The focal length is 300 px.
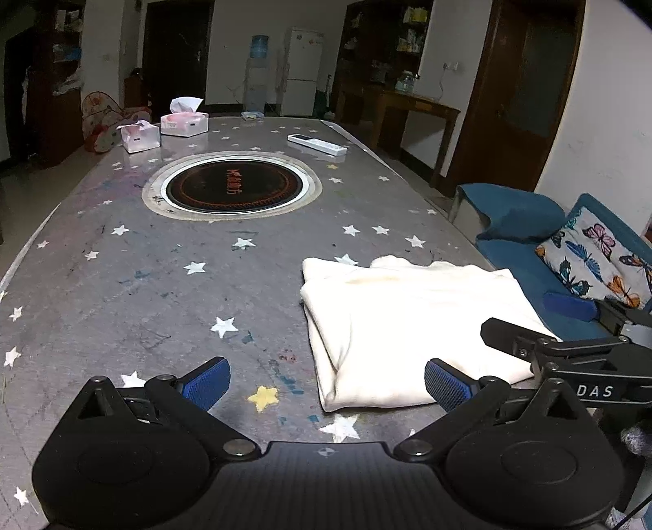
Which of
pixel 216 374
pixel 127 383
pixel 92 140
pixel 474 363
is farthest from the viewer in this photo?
pixel 92 140

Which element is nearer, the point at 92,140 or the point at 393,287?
the point at 393,287

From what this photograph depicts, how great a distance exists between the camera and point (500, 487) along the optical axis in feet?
0.136

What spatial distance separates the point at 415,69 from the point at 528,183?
5.977ft

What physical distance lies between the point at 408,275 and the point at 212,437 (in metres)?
0.281

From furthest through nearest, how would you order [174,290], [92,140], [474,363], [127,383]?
[92,140]
[174,290]
[474,363]
[127,383]

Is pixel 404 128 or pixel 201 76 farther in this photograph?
pixel 201 76

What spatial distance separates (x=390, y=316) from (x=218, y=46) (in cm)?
492.8

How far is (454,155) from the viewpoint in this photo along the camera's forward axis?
219.2 centimetres

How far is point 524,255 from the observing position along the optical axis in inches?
43.79

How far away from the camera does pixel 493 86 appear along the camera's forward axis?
1.699 metres

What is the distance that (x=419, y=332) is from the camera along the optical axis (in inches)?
10.26

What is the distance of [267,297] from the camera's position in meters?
0.286

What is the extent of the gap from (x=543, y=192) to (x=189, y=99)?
76.34 inches

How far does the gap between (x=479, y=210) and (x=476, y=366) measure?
1.044m

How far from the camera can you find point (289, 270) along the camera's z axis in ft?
1.054

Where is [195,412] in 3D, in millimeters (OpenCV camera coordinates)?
(-36, 34, 72)

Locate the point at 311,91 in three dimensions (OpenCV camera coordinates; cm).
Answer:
(-23.4, -288.0, 379.7)

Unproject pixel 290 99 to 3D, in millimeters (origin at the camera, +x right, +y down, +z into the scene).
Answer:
(-547, -2733, 3797)

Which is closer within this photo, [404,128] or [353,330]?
[353,330]

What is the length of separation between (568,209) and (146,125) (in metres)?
2.007

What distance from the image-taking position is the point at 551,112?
52.81 inches

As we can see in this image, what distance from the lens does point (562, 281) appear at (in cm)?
102.4
